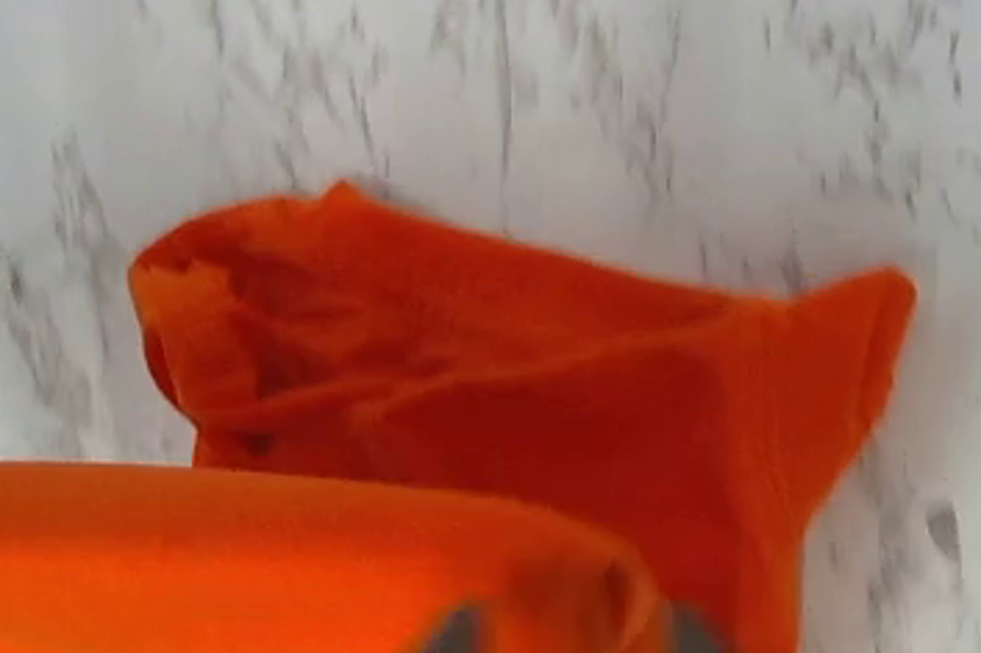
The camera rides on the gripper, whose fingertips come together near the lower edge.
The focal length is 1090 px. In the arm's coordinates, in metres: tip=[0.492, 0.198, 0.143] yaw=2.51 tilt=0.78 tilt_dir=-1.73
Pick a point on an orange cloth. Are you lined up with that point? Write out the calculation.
Orange cloth: at (532, 434)
Where the gripper would land if lowered straight down: (765, 492)
Gap right in the image ~ -0.058 m
Gap up in the image ~ 0.010 m
Image right, in the arm's axes = (cos(yaw), sin(yaw)) = (cos(2.51), sin(2.51)) = (-0.807, 0.590)
Image up, in the arm's axes = (-sin(yaw), cos(yaw)) = (-0.590, -0.807)
Move = gap right * image right + gap up * image up = -0.058 * (-0.807, 0.590) + 0.010 * (-0.590, -0.807) = (0.041, -0.042) m
Target = tip + move = (0.492, 0.198) + (0.041, -0.042) = (0.533, 0.156) m
Distance to move = sqrt(0.041**2 + (-0.042)**2) = 0.059 m
Lined up (within 0.02 m)? 0.059 >= 0.02, so no
